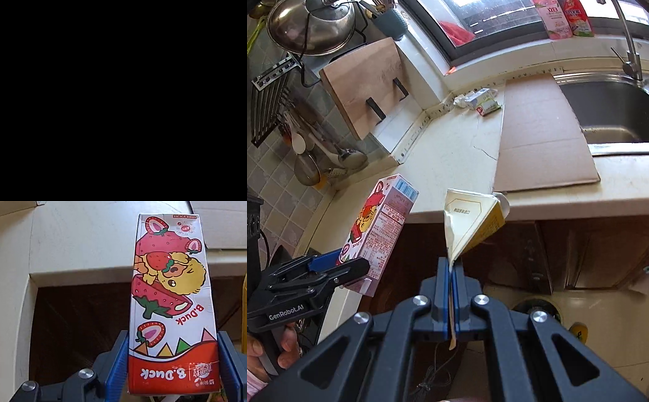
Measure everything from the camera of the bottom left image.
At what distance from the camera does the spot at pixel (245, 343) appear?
16.8 centimetres
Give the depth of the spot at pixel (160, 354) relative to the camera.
10.7 centimetres
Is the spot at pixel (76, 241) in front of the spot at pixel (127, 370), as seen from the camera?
no
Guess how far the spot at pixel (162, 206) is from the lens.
34.2 centimetres
